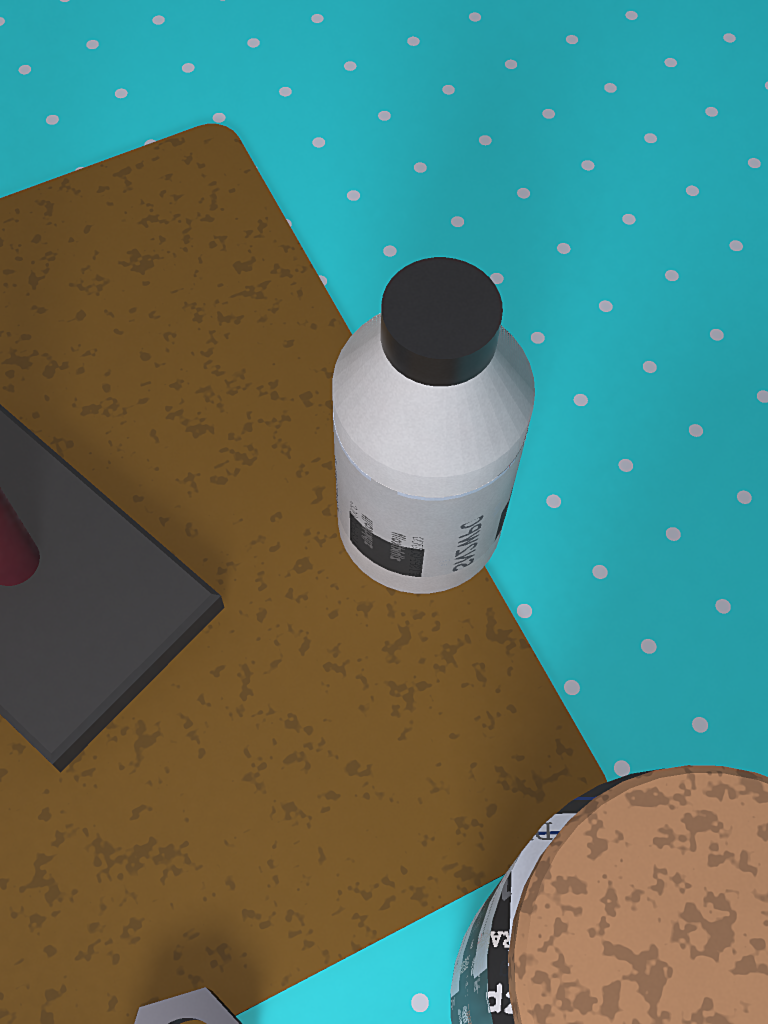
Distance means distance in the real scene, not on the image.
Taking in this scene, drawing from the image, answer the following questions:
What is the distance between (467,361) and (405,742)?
138mm

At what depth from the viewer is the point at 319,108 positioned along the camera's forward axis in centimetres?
49.2

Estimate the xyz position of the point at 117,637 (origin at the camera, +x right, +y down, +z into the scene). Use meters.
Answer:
(-0.083, 0.039, 0.379)

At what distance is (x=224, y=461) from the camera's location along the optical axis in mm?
422

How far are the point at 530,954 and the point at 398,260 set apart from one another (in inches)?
11.57

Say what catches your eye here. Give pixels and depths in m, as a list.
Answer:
- bottle [429, 428]: 0.316 m

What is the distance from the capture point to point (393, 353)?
303 millimetres

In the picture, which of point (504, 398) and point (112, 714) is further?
point (112, 714)

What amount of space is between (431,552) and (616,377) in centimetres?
11.6

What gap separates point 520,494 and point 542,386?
4.4 cm

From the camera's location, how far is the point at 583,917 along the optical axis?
0.232 m

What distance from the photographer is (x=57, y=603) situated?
1.259ft

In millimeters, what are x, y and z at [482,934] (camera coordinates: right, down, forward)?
(22, 93, 270)

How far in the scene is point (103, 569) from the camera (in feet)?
1.275

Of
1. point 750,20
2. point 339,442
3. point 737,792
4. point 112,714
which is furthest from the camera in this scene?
point 750,20

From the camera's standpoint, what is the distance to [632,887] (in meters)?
0.234

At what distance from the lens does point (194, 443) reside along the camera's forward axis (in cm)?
42.5

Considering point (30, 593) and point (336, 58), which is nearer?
point (30, 593)
